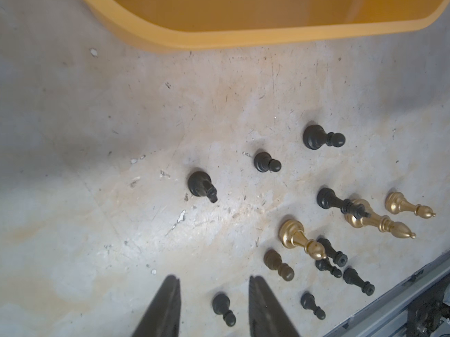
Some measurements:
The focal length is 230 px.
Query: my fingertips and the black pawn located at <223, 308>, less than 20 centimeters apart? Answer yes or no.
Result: Yes
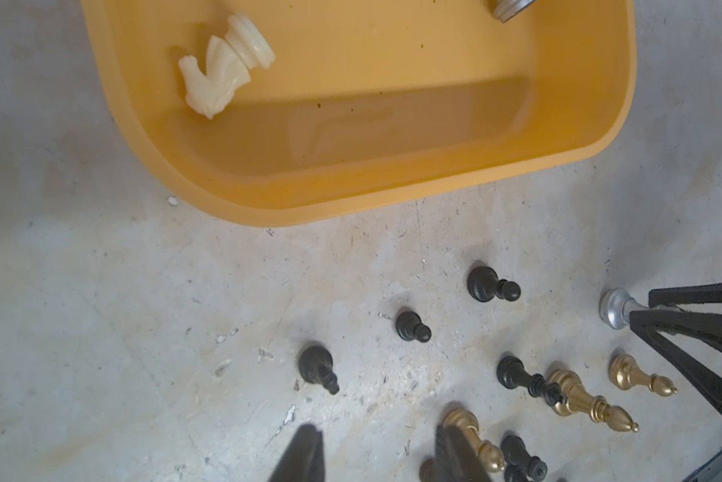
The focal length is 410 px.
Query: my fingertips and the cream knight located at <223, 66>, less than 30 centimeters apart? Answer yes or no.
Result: Yes
